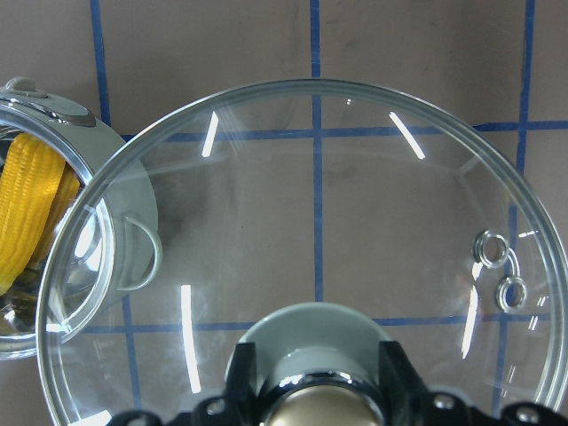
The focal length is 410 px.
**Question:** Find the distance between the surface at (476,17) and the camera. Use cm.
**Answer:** 44.9 centimeters

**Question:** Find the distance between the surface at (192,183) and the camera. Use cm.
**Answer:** 44.8 centimeters

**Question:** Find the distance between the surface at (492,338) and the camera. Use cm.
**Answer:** 48.5 centimeters

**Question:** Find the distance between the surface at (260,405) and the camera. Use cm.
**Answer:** 13.2 centimeters

